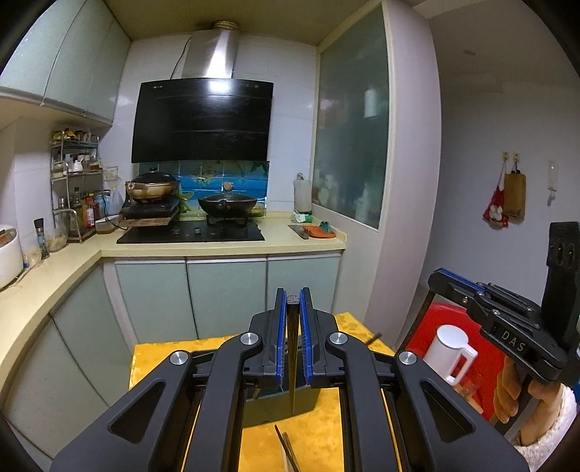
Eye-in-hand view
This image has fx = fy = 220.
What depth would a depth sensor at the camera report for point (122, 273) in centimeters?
79.8 cm
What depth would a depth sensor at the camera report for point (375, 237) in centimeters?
85.9 cm
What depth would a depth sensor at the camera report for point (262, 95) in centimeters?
112.2 cm
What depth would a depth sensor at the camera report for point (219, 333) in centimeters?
103.9 cm
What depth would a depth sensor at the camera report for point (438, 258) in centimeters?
189.7 cm
